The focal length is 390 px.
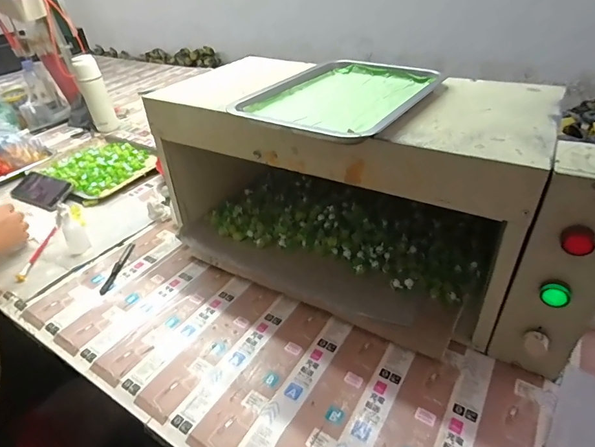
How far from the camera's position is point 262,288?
0.651 m

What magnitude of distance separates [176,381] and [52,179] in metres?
0.681

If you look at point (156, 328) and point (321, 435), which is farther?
point (156, 328)

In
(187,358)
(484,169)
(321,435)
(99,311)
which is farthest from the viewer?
(99,311)

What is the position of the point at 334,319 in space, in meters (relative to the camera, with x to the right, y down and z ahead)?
(0.056, 0.144, 0.584)

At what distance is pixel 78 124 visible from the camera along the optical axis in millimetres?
1256

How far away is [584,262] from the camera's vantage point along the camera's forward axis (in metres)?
0.407

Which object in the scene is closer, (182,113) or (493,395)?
(493,395)

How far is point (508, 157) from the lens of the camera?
0.396 meters

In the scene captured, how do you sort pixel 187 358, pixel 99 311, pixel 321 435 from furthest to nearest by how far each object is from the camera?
pixel 99 311, pixel 187 358, pixel 321 435

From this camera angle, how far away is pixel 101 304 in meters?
0.638

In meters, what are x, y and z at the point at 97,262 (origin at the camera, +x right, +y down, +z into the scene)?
(-0.372, 0.073, 0.726)

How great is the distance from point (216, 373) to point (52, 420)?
0.511 metres

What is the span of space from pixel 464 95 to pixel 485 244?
0.282 m

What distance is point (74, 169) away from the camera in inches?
38.53

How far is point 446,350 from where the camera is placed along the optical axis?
0.542 m

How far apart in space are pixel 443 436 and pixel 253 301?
32.5 cm

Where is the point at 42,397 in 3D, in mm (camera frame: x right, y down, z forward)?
(-520, 353, 797)

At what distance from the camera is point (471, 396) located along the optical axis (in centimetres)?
48.3

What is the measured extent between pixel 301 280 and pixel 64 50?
107.2 centimetres

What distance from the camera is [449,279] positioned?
626mm

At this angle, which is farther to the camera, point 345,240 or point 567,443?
point 345,240

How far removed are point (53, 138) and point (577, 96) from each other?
86.00 inches
